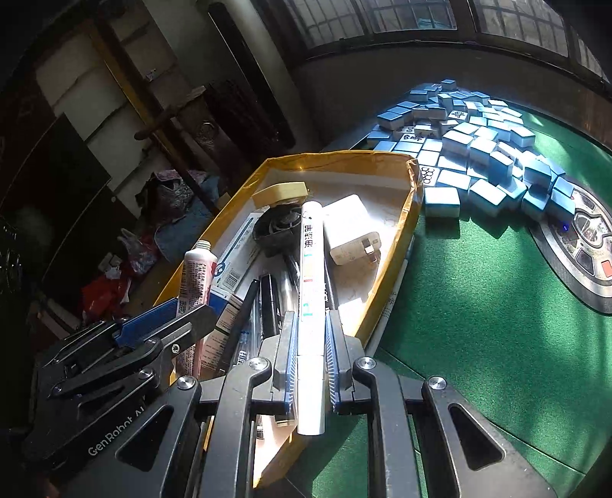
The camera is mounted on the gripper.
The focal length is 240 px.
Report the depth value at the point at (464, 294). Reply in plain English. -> Relative to the camera, the point at (464, 294) sits at a depth of 17.5 cm.
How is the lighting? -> Uneven, with bright sunlight and dark shadows
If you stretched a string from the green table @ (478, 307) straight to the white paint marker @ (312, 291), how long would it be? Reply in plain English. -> The distance separating the green table @ (478, 307) and the white paint marker @ (312, 291) is roughly 15.3 cm.
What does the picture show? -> A black gripper holds a white pen-like object over a box of small items, beside a green table with a pile of blue-and-white tiles.
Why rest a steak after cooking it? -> Resting helps the meat keep its juices when it is cut.
